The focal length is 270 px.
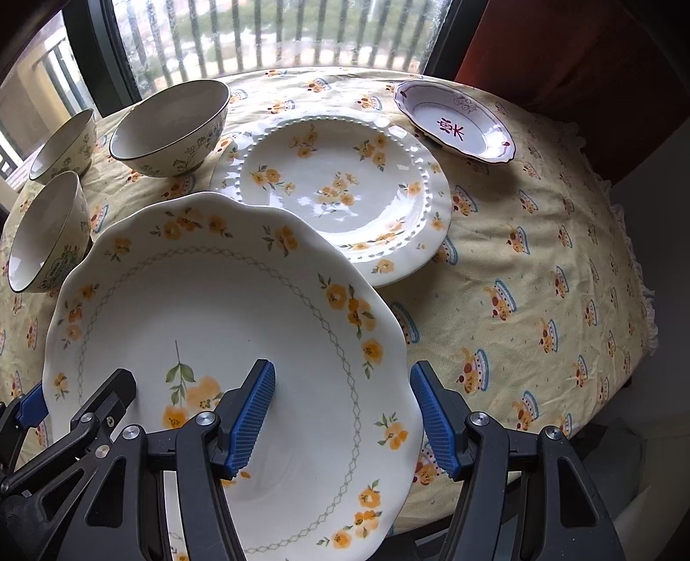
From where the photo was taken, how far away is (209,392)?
116 mm

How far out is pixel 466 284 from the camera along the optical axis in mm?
229

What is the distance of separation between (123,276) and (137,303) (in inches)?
0.71

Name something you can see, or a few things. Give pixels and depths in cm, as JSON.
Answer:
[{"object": "bead-rimmed flowered plate", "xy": [336, 185], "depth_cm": 24.3}, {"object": "red character", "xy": [451, 127], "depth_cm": 31.0}, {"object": "yellow patterned tablecloth", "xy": [541, 282], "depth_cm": 24.8}]

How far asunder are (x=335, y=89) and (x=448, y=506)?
0.50 metres

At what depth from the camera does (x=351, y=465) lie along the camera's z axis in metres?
0.10

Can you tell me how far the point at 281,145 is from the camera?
23.4cm

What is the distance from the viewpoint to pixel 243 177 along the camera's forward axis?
20.3cm

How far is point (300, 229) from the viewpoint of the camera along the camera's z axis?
0.376 feet

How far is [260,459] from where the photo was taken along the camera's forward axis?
10.7cm

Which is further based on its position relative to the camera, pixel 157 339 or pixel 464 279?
pixel 464 279

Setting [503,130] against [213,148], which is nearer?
[213,148]

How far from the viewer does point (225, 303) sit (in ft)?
0.42

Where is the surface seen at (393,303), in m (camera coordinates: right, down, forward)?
(0.039, 0.018, 0.212)

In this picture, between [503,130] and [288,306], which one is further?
[503,130]

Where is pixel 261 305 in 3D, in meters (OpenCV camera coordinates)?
(-0.041, 0.012, 0.127)

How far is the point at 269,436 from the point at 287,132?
0.25m

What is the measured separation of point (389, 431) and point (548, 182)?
0.44 meters
